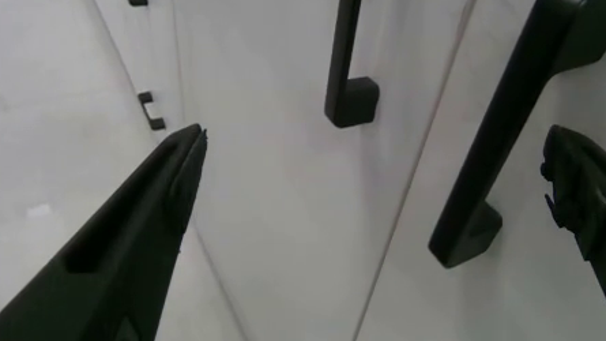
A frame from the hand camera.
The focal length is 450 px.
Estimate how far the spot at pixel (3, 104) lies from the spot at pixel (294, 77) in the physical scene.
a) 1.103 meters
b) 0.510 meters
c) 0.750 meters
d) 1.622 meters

a

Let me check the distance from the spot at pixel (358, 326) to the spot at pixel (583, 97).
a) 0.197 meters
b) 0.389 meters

a

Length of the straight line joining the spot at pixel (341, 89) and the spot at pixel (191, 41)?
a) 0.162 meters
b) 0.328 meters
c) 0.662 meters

b

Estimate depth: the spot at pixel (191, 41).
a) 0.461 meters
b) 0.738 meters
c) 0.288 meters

a

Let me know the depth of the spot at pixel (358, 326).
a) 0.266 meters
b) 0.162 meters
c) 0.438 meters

a

